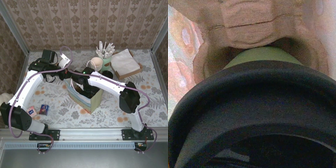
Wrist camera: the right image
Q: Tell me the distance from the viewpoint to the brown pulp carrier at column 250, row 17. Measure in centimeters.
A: 13.0 centimeters
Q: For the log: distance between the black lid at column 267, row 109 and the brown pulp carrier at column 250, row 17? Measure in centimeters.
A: 9.7 centimeters
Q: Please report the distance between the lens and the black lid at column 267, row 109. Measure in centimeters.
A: 5.2 centimeters
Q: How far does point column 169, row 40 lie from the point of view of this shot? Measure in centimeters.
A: 16.8 centimeters
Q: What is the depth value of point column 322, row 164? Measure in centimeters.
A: 6.8 centimeters
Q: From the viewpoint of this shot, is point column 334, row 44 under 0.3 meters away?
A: yes
